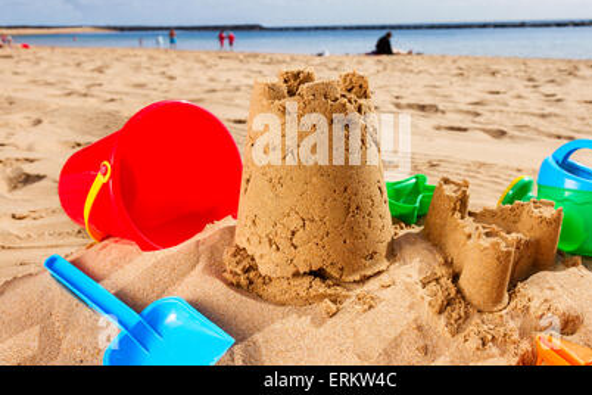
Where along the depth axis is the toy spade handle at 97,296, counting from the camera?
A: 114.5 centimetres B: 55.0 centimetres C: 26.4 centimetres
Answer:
B
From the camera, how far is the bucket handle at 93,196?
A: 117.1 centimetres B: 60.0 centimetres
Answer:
B
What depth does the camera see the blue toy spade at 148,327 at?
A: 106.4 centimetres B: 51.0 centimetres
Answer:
B
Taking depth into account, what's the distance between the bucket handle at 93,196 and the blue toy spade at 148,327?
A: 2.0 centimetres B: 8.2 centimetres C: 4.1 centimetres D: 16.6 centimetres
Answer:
D
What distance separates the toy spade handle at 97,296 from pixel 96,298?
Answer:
0.2 centimetres.
